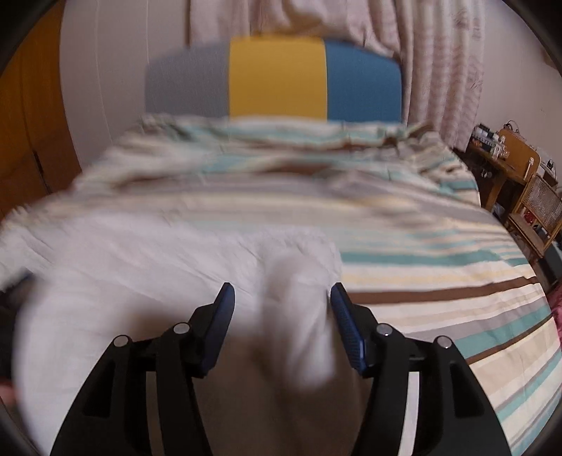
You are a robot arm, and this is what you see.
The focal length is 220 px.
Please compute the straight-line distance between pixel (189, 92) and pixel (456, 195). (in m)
I get 0.921 m.
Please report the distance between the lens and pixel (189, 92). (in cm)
Estimated at 65.5 cm.
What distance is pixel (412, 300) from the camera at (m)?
It's roughly 0.181 m from the lens.
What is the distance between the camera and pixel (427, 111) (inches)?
31.3 in.
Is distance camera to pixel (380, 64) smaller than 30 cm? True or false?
False.
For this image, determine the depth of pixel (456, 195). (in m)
0.332 m.
